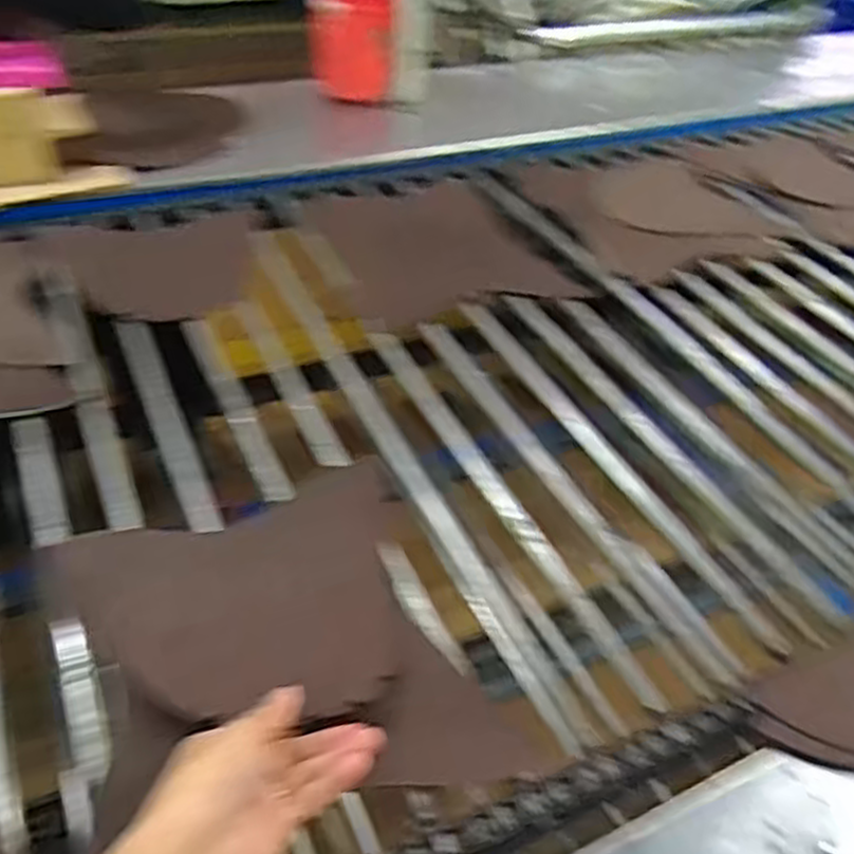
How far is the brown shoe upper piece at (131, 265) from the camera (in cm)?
93.1
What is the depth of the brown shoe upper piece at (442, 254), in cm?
100.3
